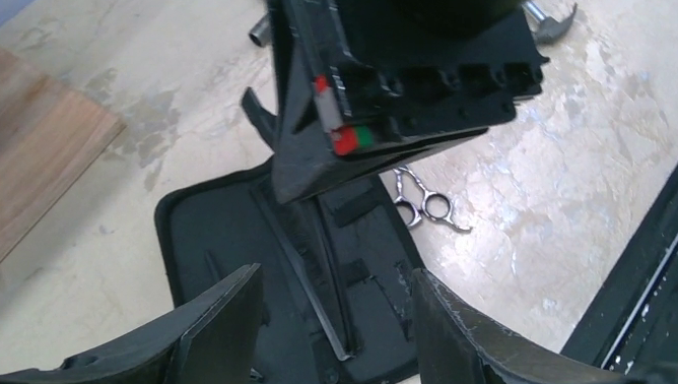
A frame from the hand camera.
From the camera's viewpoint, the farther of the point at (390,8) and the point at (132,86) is the point at (132,86).
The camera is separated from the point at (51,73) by 50.5 centimeters.
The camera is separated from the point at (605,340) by 30.3 centimeters.
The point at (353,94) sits 9.6 centimeters from the camera.
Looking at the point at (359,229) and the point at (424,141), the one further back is the point at (359,229).
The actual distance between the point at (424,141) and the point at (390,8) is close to 3.8 centimeters.
